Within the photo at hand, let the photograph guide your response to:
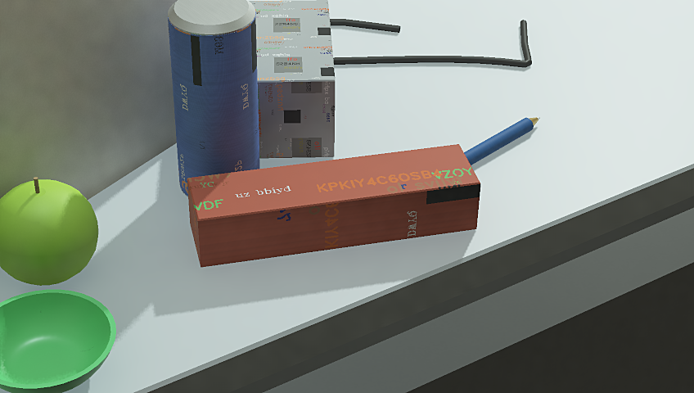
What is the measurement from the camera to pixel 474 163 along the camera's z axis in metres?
0.914

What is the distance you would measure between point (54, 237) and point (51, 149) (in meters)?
0.080

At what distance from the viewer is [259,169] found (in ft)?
2.768

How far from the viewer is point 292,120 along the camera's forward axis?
90.1cm

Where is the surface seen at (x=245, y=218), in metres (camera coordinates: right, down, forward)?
(-0.061, 0.013, 0.809)

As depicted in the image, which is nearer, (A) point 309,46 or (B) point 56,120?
(B) point 56,120

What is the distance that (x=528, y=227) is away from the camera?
862 millimetres

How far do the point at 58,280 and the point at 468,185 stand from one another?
0.255 m

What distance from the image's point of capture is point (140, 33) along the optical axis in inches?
33.79

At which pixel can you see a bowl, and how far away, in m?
(52, 341), 0.763 m

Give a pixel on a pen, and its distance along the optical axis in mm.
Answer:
[500, 139], 926 mm

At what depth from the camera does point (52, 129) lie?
825 millimetres

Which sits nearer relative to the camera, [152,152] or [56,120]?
[56,120]

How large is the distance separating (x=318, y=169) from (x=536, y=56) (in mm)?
267

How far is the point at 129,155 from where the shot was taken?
89.5cm

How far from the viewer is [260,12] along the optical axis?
95.6cm

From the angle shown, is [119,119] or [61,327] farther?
[119,119]

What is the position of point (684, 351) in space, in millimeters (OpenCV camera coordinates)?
(108, 49, 429)

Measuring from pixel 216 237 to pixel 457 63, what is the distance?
296 millimetres
